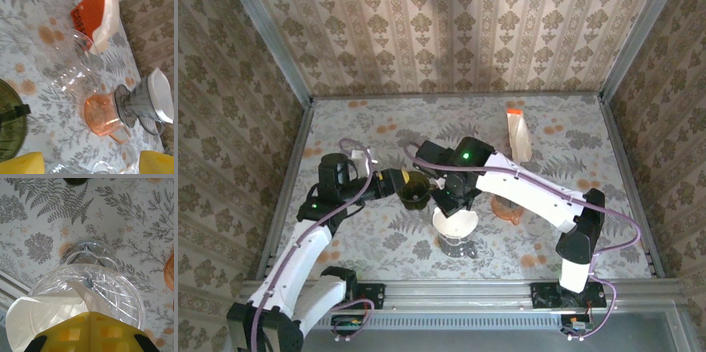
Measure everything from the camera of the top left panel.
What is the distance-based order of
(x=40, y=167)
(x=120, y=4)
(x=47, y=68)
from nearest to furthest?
(x=40, y=167) → (x=47, y=68) → (x=120, y=4)

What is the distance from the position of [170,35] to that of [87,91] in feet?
1.647

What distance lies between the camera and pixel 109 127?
1.337 ft

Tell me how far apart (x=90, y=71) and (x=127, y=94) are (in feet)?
0.432

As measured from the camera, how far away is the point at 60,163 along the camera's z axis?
33.4cm

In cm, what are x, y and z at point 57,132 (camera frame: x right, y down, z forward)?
(-5.7, 8.8, 35.1)

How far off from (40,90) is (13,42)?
3.98 inches

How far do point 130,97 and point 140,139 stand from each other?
11.73 inches

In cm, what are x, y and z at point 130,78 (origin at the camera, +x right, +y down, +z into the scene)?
(16.7, -3.2, 70.2)

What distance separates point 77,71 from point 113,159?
0.241 m

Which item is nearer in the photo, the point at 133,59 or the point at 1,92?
the point at 1,92

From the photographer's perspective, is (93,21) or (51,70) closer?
(51,70)

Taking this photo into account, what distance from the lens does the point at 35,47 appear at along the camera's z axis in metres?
0.379

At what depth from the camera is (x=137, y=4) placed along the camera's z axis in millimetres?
836

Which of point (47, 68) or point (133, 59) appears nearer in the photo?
point (47, 68)

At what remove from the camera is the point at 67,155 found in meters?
0.352

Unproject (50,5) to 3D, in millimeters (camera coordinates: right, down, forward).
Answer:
(-90, -203, 462)

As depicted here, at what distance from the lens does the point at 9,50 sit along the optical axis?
1.074ft

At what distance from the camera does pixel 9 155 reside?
0.192 metres

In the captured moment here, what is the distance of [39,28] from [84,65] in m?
0.148

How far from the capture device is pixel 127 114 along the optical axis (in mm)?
391

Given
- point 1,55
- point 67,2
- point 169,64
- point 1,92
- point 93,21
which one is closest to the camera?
point 1,92

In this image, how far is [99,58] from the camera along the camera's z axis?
0.563m
